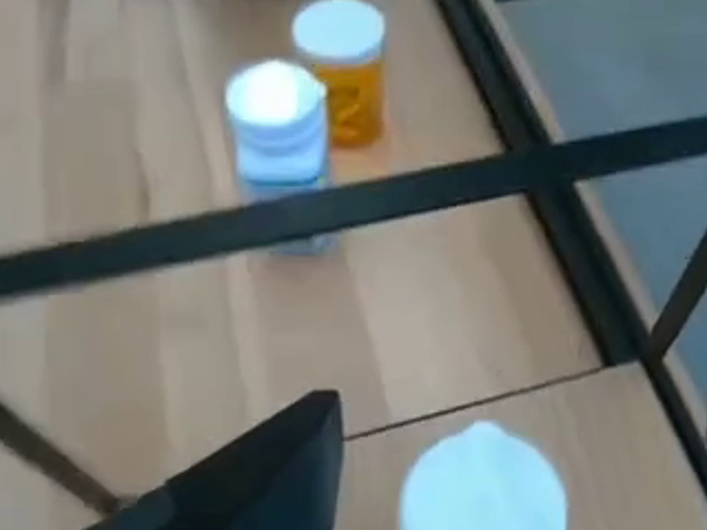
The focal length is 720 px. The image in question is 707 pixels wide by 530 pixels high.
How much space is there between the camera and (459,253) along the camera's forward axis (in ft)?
1.17

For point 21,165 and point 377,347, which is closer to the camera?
point 377,347

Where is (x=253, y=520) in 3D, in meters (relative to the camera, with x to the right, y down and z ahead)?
(-0.010, 0.025, 0.072)

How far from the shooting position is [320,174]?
1.083ft

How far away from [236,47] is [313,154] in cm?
16.6

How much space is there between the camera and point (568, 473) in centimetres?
24.3

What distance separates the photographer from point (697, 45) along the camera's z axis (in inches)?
62.82

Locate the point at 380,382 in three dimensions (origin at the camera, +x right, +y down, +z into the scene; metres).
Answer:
(0.013, 0.052, 0.320)

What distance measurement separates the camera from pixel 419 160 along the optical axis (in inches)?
15.39

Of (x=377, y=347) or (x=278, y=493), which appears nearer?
(x=278, y=493)

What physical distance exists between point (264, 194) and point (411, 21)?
0.19 meters

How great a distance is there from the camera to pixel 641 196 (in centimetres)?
134.4

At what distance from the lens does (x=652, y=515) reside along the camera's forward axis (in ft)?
0.76

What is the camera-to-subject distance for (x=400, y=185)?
15.3cm

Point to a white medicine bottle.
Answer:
(479,526)

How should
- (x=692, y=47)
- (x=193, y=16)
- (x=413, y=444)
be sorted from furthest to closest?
(x=692, y=47) > (x=193, y=16) > (x=413, y=444)

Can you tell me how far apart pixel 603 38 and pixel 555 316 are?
1491 mm

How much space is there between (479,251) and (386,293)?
0.171ft
